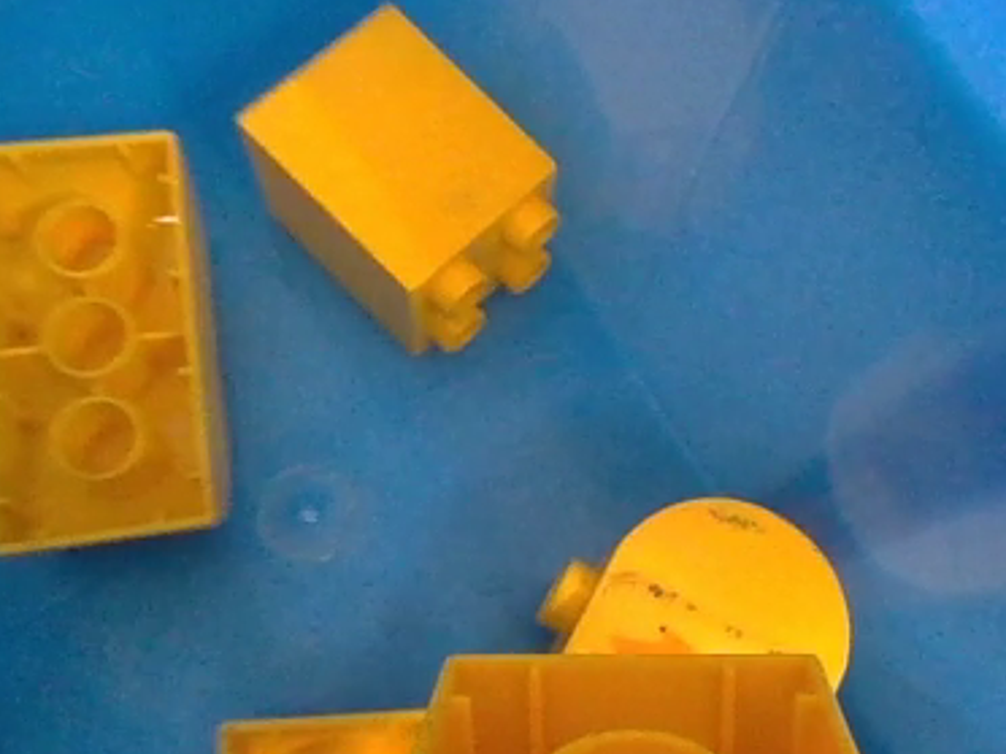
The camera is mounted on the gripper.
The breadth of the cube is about five centimetres.
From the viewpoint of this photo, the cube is sixteen centimetres away.
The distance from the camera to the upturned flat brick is sixteen centimetres.
